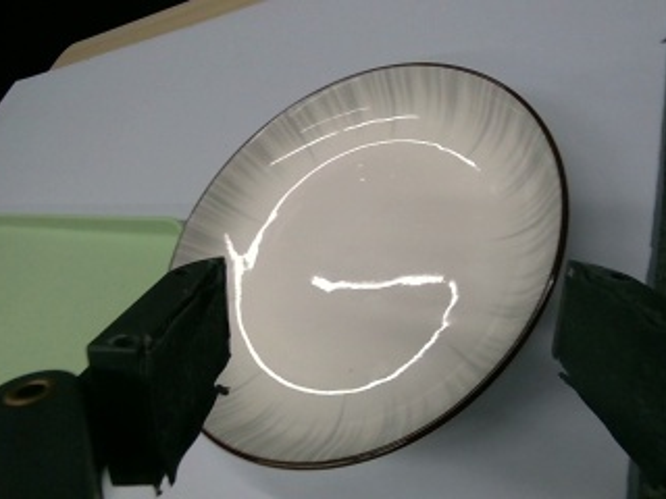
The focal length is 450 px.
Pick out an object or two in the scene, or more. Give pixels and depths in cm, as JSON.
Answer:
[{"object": "plate", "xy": [386, 302], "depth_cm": 19.0}]

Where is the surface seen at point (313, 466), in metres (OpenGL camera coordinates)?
(-0.006, -0.067, -0.140)

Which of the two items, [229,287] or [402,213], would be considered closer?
[402,213]

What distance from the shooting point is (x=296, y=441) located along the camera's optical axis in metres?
0.16

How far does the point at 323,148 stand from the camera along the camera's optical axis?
0.24 m

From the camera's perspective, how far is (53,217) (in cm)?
36.8

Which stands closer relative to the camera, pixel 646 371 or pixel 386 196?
pixel 646 371

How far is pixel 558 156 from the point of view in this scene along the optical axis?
149mm

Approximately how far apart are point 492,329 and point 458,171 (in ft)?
0.24

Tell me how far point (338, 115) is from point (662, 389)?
20.1 centimetres

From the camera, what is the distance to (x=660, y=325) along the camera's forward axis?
0.216 feet

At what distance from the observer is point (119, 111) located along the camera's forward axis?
0.43 m

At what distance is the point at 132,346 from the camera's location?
0.06 m

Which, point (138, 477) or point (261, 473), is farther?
point (261, 473)

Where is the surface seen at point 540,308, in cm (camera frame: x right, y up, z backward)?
(6.0, -1.7, -12.9)

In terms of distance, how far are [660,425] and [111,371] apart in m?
0.08

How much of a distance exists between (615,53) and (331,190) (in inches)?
5.64

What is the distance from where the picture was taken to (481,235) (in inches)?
7.08
